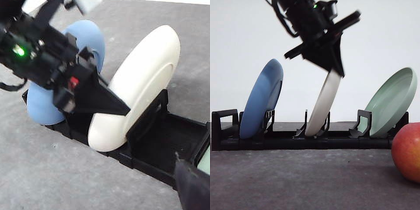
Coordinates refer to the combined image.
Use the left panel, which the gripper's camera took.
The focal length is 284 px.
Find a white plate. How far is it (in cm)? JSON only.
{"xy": [139, 83], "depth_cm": 33.8}
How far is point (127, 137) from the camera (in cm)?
39.6
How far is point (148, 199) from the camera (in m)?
0.40
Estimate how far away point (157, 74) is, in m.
0.36
